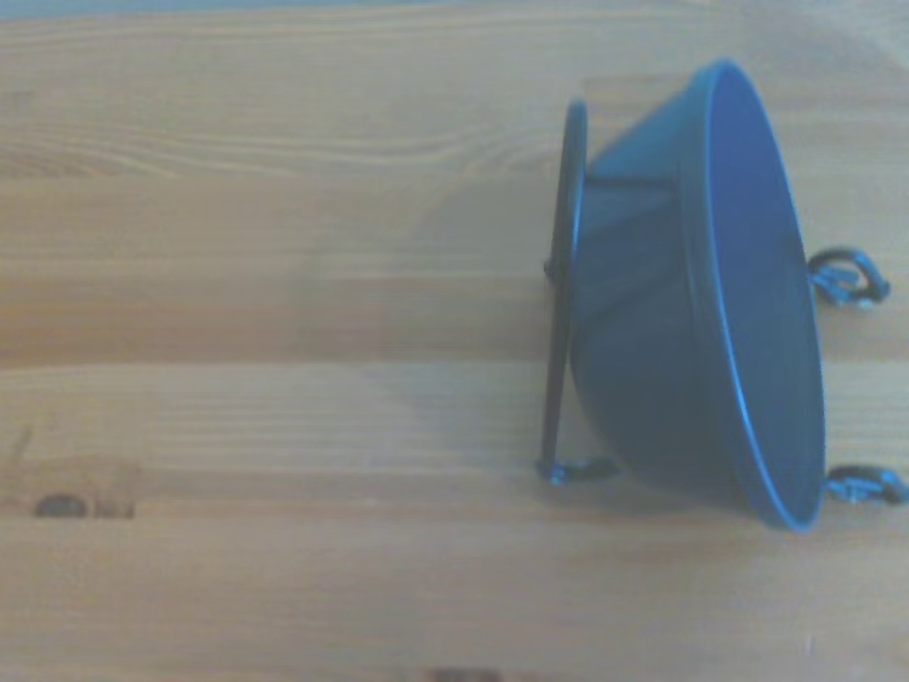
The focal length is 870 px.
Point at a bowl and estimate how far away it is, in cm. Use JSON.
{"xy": [696, 299], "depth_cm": 19.8}
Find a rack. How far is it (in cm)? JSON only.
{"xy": [564, 291], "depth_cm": 22.2}
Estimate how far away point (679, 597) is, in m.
0.285
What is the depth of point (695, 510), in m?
0.295
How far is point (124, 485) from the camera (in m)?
0.312
